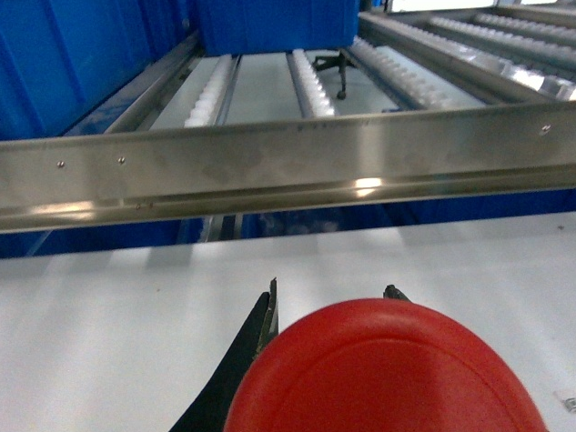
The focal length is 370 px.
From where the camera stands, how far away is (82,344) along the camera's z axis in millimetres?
369

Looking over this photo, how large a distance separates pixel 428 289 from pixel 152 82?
1.471ft

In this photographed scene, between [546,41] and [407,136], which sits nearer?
[407,136]

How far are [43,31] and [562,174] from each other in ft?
1.838

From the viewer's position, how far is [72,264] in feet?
1.481

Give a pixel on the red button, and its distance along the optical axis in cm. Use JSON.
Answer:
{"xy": [388, 372], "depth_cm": 6.1}

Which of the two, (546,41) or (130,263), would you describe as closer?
(130,263)

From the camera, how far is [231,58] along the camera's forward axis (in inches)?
31.26

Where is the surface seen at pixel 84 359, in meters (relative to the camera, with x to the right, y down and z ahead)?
(-0.199, 0.141, 0.357)

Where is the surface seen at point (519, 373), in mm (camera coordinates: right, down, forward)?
(212, 145, 328)

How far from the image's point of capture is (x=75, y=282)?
0.430 meters

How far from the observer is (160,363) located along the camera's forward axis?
35.0cm

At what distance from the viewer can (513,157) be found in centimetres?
36.7

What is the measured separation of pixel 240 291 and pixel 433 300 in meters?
0.211

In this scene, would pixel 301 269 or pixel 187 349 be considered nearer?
pixel 187 349

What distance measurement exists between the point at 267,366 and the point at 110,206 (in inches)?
13.86

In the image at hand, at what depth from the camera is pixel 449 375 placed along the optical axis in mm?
60

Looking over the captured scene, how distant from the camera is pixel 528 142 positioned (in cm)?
35.7
